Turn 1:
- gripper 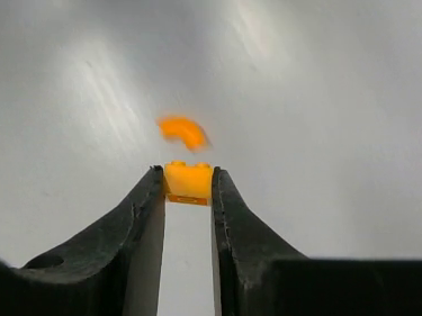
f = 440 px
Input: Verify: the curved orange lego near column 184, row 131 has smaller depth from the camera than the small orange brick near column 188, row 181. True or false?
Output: false
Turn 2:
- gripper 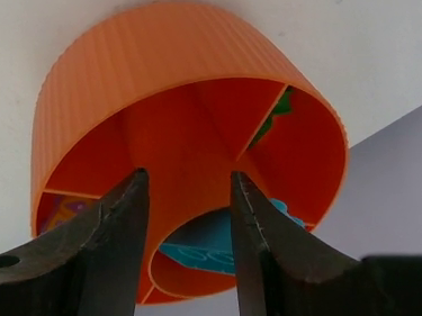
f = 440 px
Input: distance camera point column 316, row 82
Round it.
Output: 30 centimetres
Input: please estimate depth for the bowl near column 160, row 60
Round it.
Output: 17 centimetres
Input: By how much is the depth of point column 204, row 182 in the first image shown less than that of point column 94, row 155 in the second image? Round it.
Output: 6 centimetres
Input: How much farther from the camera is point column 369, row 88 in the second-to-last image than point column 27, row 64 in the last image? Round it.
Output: 12 centimetres
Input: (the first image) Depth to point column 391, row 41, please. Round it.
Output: 34 centimetres
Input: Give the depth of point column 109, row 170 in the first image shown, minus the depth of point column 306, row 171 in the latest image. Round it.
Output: 13 centimetres
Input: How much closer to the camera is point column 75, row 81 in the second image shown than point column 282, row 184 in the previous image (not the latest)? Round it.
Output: 17 centimetres
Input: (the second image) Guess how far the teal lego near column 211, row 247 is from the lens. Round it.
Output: 17 centimetres
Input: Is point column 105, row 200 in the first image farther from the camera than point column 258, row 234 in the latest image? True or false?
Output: true
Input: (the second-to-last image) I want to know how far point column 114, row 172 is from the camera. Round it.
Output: 38 centimetres
